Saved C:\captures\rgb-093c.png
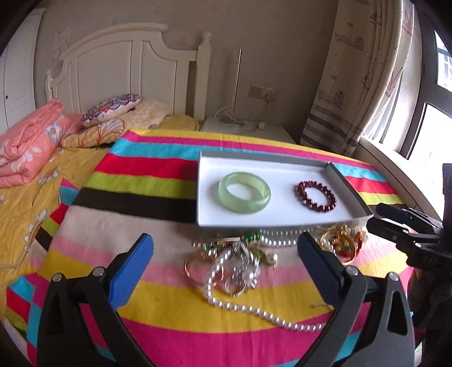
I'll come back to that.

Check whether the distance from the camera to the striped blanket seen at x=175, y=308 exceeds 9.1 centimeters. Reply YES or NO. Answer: YES.
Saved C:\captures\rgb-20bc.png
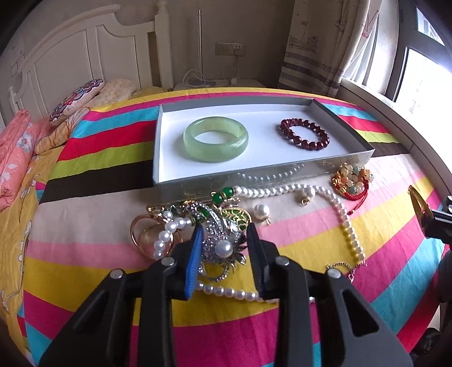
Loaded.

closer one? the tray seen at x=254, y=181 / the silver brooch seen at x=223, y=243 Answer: The silver brooch.
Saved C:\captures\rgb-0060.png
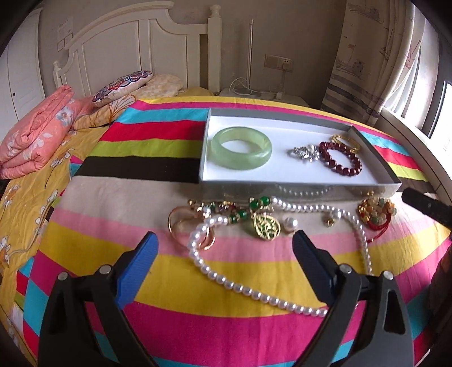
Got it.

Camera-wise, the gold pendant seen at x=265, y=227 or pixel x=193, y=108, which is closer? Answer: The gold pendant seen at x=265, y=227.
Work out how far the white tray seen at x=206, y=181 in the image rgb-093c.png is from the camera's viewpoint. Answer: 28 centimeters.
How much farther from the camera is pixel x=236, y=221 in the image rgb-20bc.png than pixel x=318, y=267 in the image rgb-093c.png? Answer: 4 centimeters.
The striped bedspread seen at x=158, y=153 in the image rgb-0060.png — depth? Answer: 23 centimeters.
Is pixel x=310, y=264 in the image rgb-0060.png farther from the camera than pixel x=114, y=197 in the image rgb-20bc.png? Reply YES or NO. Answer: NO.
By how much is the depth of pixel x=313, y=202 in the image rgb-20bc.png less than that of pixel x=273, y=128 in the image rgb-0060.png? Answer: 12 centimeters.
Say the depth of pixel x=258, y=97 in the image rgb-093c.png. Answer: 98 centimeters.
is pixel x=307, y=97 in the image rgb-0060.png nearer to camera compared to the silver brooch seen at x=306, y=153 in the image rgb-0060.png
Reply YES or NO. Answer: NO.
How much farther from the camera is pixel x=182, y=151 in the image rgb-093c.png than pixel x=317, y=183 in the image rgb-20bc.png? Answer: 18 centimeters.
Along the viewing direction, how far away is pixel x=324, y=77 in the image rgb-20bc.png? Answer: 59 centimeters.
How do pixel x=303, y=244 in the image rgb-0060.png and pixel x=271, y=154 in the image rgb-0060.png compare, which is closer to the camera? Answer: Pixel x=303, y=244 in the image rgb-0060.png.
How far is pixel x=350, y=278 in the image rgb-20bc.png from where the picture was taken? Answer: 11 centimeters.
